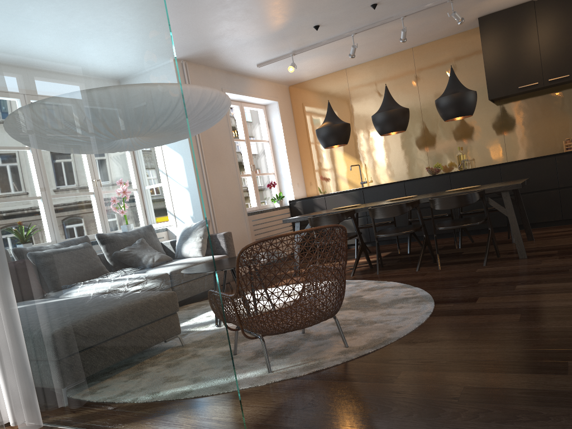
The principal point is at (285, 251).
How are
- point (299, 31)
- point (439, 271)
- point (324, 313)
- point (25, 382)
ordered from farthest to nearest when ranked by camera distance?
point (299, 31), point (439, 271), point (324, 313), point (25, 382)

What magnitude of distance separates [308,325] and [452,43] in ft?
19.6

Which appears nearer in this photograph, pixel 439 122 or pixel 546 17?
pixel 546 17

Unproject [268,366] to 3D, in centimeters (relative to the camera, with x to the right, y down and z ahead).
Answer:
(-9, 59, 256)

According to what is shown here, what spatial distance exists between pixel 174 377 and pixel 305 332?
1444 millimetres

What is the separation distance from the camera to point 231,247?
5.61 meters

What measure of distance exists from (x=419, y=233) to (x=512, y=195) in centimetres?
129

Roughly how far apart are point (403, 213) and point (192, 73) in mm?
3332

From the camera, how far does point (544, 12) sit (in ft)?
19.7

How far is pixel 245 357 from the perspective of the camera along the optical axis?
9.58 ft

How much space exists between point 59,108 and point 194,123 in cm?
135

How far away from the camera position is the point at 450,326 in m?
2.86

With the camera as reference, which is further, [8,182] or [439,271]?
[439,271]

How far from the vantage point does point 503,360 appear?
2234 millimetres

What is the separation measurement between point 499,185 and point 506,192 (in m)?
0.29

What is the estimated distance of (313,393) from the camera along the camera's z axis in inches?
87.7

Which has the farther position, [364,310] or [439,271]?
[439,271]

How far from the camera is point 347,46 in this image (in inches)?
263

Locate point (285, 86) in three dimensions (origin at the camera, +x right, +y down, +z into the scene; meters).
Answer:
(-0.01, -2.77, 8.27)

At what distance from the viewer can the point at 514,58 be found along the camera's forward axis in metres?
6.25

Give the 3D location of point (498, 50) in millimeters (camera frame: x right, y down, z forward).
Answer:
(2722, -2575, 6326)

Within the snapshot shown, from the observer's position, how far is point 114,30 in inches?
69.4

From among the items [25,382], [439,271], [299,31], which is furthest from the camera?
[299,31]
